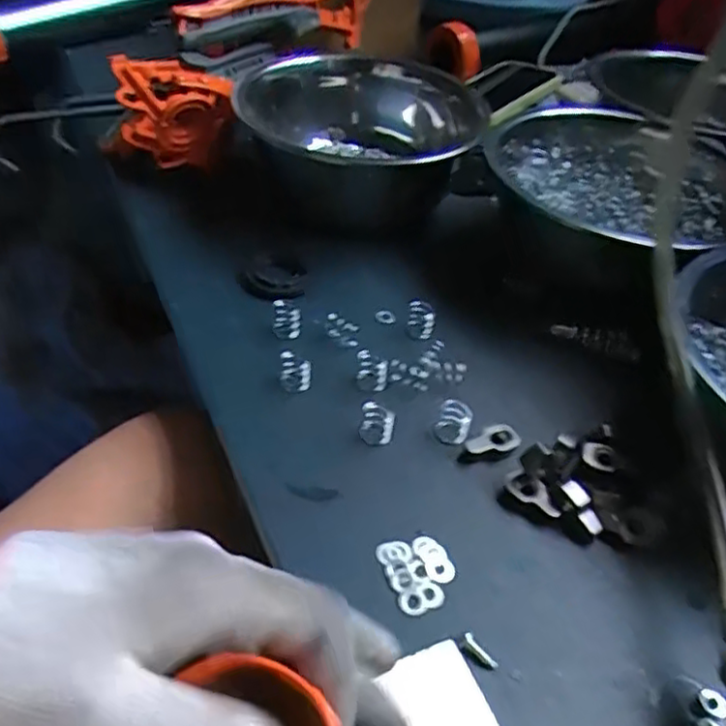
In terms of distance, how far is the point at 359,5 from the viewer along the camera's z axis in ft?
2.091

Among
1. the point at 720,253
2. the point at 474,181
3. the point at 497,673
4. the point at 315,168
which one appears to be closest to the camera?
the point at 497,673

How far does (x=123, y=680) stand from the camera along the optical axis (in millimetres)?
172

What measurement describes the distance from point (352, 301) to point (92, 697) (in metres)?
0.306

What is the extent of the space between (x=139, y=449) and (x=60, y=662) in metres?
0.272

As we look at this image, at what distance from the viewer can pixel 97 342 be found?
93.5cm

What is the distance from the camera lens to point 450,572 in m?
0.310

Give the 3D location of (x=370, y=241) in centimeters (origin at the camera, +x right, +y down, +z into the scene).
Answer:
(0.5, -8.7, 48.4)

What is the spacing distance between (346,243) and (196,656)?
1.131 feet

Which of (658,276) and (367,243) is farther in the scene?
(367,243)

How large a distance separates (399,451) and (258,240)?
0.672 ft

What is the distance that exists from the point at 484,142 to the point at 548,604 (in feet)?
1.044

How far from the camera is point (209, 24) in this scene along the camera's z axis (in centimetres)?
54.8

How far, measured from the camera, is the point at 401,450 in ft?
1.191

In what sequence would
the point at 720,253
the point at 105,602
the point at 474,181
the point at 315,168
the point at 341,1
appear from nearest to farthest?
the point at 105,602 < the point at 720,253 < the point at 315,168 < the point at 474,181 < the point at 341,1

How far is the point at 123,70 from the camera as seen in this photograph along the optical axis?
1.604ft

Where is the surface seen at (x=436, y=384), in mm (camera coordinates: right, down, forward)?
(43, 13, 399)

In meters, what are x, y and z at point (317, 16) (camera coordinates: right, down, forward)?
(-0.040, -0.311, 0.606)

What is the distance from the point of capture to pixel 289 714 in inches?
7.80

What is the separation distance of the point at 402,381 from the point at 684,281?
0.540ft

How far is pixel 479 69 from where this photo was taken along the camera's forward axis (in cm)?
68.8

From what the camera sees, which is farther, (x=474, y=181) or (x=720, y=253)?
(x=474, y=181)

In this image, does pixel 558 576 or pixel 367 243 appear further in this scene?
pixel 367 243
